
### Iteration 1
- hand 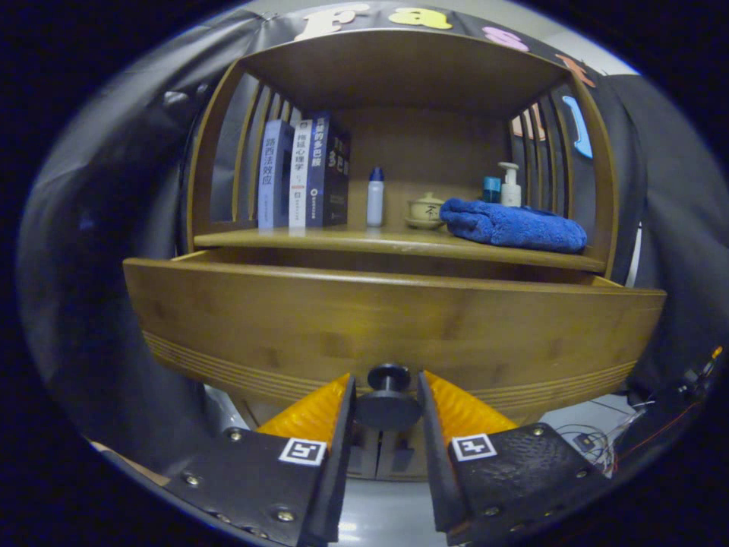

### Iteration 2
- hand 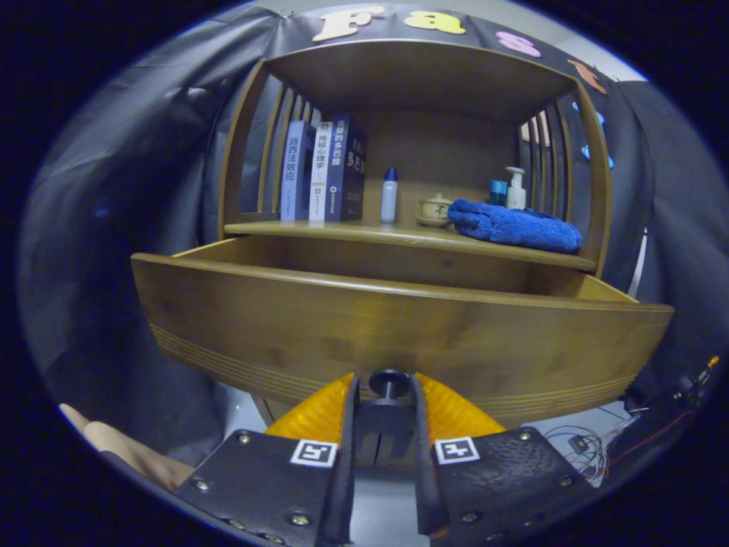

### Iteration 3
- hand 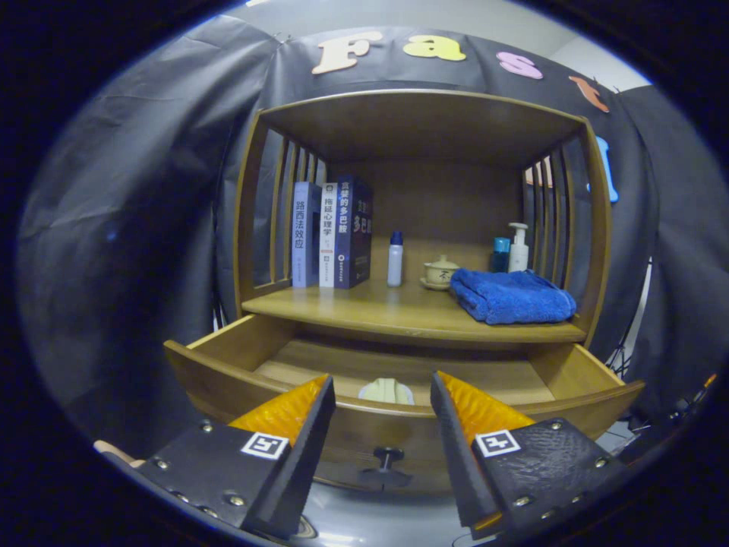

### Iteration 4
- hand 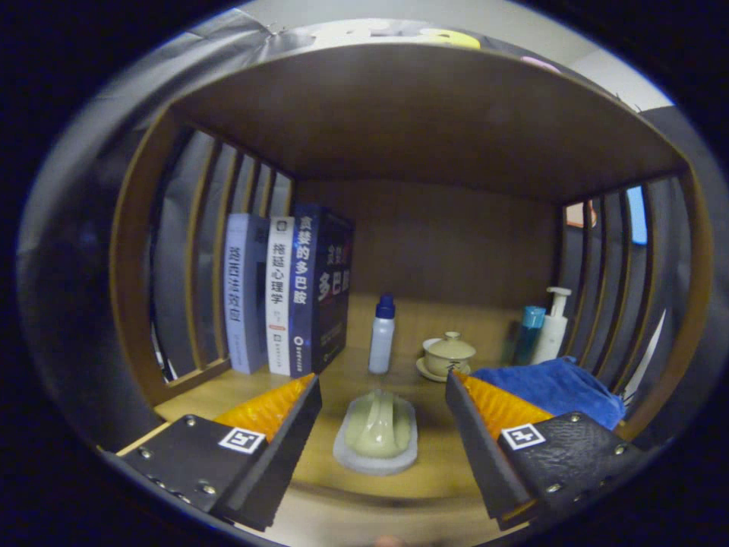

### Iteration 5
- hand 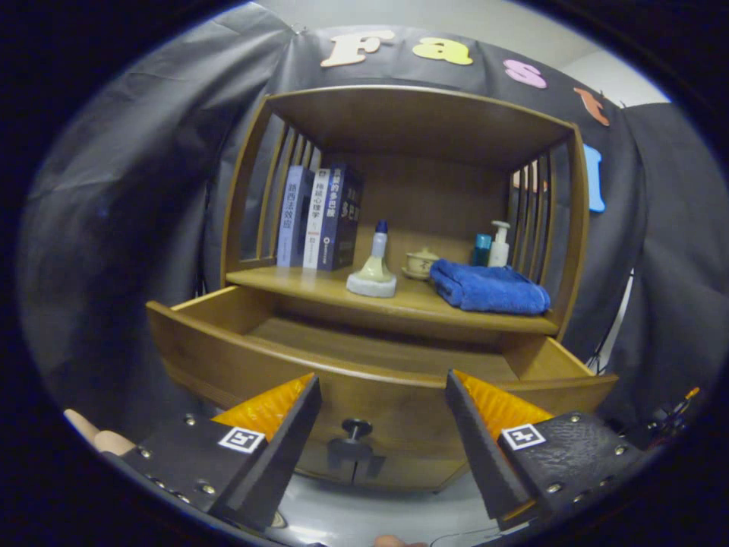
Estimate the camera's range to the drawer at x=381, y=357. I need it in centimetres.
Approx. 37.9 cm
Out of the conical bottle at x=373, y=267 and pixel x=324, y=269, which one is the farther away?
Pixel x=324, y=269
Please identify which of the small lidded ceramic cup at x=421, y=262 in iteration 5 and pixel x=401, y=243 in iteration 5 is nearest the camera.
The small lidded ceramic cup at x=421, y=262 in iteration 5
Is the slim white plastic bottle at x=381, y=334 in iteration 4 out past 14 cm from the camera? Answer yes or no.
Yes
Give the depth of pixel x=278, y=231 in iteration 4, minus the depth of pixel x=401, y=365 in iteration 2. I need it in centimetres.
15.7 cm
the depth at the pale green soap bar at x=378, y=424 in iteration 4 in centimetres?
Approx. 16.6 cm
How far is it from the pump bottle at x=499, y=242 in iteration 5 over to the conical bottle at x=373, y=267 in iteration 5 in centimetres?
Approx. 32.4 cm
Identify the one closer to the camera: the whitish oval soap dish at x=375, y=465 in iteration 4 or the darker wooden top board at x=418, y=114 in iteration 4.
The whitish oval soap dish
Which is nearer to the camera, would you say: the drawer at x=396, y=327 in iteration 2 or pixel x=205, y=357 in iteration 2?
The drawer at x=396, y=327 in iteration 2
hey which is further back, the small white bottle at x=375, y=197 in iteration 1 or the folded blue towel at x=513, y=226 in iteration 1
The small white bottle
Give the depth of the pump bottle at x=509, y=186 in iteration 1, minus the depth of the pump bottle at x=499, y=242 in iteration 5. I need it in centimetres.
-9.2 cm
